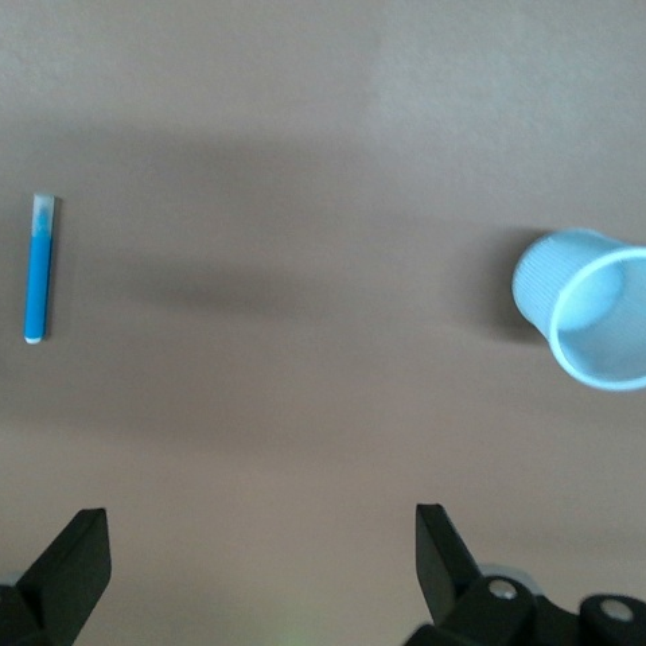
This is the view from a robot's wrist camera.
[request] To wedge a folded napkin into the gap between the blue marker located at (38, 269) and the upright blue cup located at (611, 310), which side of the upright blue cup located at (611, 310) should it go against, from the camera's view: right or left?
[reply] left
[request] If someone pokes the left side of the blue marker located at (38, 269) from the camera's perspective, does it slide farther or closer with respect to the upright blue cup located at (611, 310)?
[reply] closer
